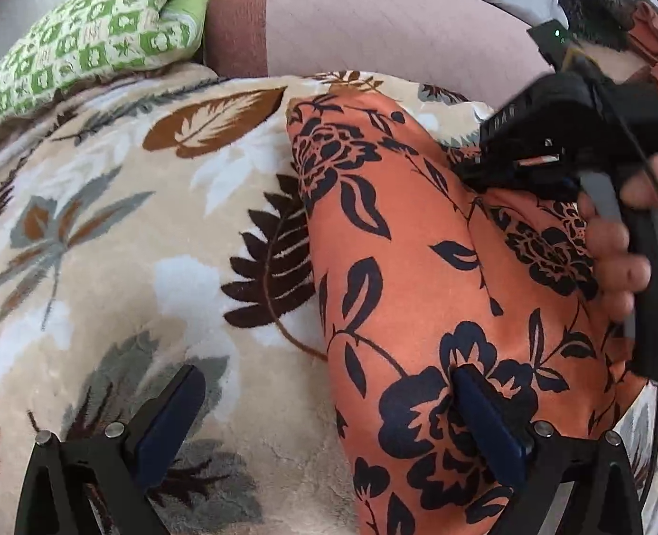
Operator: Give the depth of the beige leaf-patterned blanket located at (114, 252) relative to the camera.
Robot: About 158 millimetres
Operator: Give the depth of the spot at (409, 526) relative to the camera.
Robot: About 72 millimetres
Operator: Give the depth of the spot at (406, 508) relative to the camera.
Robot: About 76 millimetres
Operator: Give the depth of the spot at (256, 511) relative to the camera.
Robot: About 96 millimetres
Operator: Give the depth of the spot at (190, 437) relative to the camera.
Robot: About 112 millimetres
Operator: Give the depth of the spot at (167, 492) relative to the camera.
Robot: About 92 millimetres
